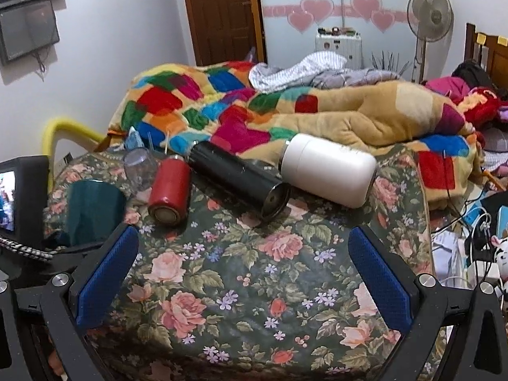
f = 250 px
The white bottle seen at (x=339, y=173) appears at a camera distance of 12.2 in.
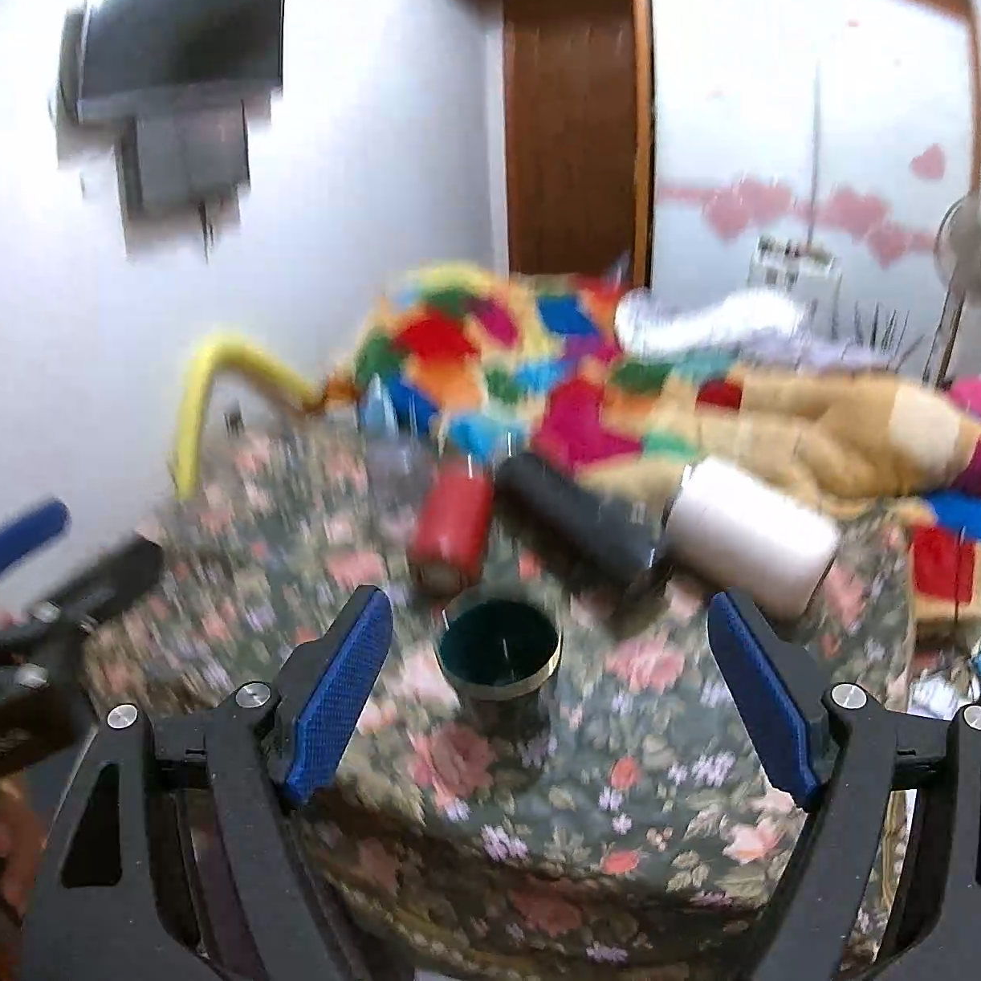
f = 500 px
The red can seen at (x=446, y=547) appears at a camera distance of 14.5 in.
